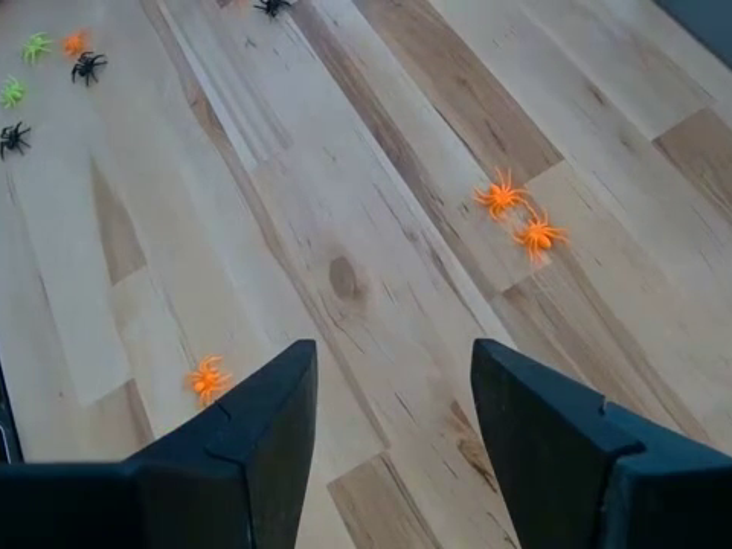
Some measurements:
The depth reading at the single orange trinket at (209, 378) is 0.31 m.
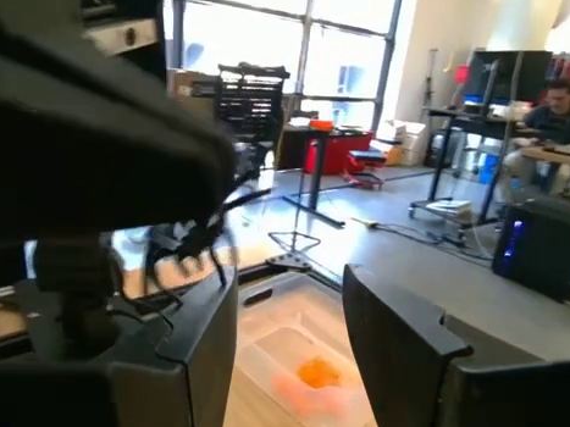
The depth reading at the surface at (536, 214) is 2.66 m.
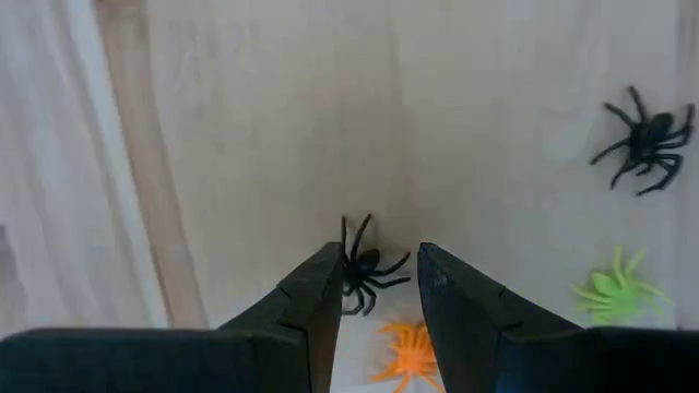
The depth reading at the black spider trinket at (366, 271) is 0.12 m.
